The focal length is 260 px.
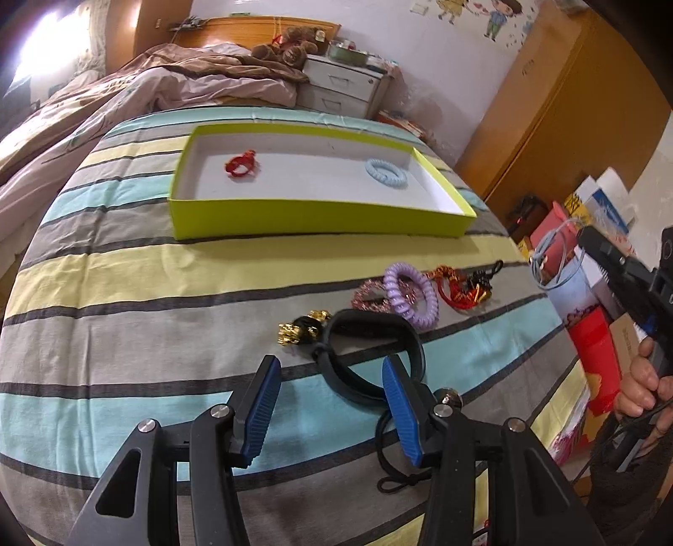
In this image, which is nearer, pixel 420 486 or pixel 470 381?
pixel 420 486

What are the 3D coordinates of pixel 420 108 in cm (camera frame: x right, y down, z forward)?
(53.8, -115.4, 123.5)

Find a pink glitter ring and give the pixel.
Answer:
[370, 291]

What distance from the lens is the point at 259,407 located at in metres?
0.082

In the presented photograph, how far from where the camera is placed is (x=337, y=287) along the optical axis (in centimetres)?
17.2

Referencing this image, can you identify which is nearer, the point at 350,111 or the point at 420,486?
the point at 420,486

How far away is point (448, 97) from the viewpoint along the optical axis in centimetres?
112.7

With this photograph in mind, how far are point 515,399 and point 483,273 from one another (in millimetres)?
113

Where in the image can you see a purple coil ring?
(410,300)

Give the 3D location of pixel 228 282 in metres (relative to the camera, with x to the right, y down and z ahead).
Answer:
(-0.065, -0.007, 0.150)

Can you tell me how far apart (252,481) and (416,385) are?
86 mm

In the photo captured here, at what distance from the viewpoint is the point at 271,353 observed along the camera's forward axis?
134mm

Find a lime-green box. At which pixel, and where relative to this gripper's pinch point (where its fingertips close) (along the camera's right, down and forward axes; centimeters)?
(319, 219), offset (-1.0, -8.9, 5.0)

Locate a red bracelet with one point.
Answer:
(242,165)

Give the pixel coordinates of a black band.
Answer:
(369, 356)

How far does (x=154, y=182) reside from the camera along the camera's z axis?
7.12 inches

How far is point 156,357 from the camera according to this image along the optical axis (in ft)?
0.363

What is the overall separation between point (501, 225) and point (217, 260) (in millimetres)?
380

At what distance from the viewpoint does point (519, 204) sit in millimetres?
783

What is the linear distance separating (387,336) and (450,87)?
67.69 inches

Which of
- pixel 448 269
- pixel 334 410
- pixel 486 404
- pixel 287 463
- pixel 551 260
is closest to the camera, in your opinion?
pixel 287 463

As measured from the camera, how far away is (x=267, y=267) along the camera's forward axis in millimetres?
165

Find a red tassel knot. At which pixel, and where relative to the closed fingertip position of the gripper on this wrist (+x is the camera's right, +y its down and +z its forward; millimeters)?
[465,286], offset (113, -41, 72)
